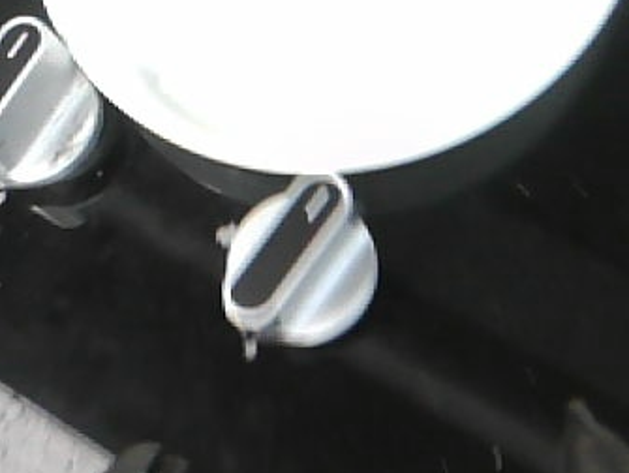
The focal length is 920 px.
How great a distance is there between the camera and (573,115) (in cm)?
27.4

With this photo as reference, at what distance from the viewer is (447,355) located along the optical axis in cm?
26.0

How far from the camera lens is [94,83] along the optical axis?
0.270 meters

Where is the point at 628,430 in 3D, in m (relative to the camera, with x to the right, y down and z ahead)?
(0.085, 0.053, 0.247)

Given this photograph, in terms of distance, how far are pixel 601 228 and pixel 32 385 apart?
17.3 centimetres

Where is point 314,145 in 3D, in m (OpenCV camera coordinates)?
(0.000, -0.026, 0.268)

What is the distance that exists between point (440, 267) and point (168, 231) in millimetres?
84

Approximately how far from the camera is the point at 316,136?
0.909 ft

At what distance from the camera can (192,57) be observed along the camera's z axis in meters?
0.290

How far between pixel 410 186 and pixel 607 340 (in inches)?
2.83

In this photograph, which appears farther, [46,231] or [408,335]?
[46,231]

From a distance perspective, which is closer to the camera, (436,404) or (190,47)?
(436,404)

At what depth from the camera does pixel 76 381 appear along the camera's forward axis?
0.276 m

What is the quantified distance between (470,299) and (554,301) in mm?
24

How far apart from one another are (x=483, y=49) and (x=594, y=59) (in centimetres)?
3.4

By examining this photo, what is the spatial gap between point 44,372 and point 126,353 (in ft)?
0.084

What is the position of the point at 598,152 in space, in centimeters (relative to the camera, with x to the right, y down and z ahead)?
(8.3, -2.5, 27.0)

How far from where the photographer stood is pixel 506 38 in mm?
276

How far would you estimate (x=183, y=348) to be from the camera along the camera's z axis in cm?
27.3

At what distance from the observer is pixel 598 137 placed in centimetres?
27.1
